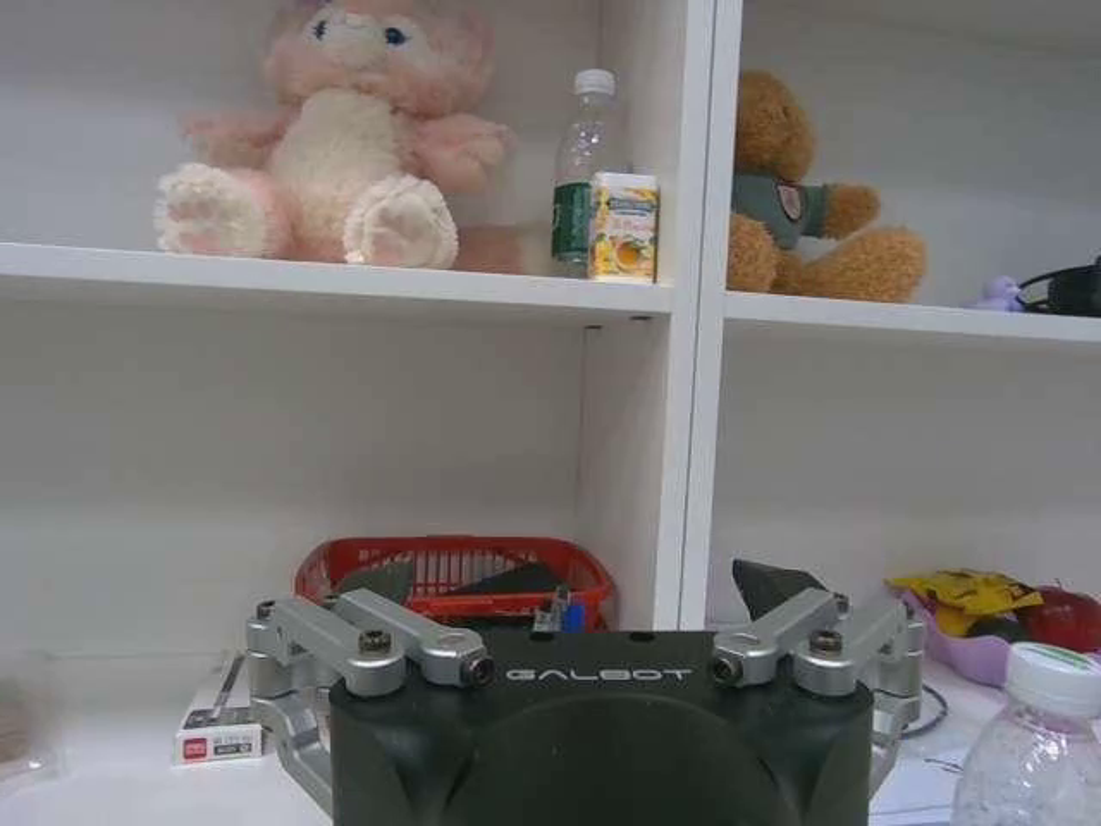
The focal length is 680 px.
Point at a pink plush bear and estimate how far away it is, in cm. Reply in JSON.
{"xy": [341, 176], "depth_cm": 49.2}
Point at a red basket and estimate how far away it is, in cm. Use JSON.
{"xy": [449, 563], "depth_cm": 66.8}
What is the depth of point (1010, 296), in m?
0.59
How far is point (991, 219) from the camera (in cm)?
76.1
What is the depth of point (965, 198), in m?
0.75
